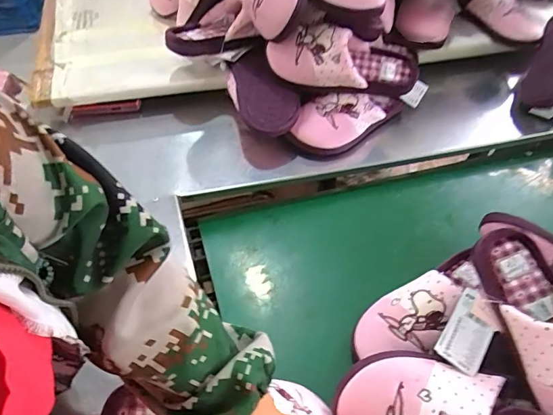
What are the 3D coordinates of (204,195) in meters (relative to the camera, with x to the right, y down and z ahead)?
(-0.116, -0.017, 0.675)

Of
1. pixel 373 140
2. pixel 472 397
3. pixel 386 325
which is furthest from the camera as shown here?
pixel 373 140

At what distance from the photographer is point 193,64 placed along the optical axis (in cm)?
80.8

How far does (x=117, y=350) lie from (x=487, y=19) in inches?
34.27

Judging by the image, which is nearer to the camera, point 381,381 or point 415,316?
point 381,381

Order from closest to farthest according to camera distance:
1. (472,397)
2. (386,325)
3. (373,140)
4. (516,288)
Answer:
(472,397) < (516,288) < (386,325) < (373,140)

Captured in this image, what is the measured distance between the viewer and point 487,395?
0.392 meters

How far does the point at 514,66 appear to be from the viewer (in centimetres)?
82.7

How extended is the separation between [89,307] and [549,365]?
402 millimetres

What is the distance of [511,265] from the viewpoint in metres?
0.453

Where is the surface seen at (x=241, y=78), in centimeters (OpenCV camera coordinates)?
(-6.2, -22.3, 76.1)

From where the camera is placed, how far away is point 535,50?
31.53 inches

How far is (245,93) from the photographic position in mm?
743

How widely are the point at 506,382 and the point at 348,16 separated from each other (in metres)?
0.540

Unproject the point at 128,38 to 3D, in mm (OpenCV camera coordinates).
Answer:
(-308, -347, 906)

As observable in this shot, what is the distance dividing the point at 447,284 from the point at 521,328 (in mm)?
92

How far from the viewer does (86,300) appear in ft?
0.929

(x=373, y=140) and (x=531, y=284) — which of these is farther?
(x=373, y=140)

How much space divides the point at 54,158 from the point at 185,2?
2.220ft

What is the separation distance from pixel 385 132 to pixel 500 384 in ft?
1.558

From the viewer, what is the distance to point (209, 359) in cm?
29.9

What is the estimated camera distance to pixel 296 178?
0.697 meters

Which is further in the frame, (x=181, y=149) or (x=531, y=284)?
(x=181, y=149)
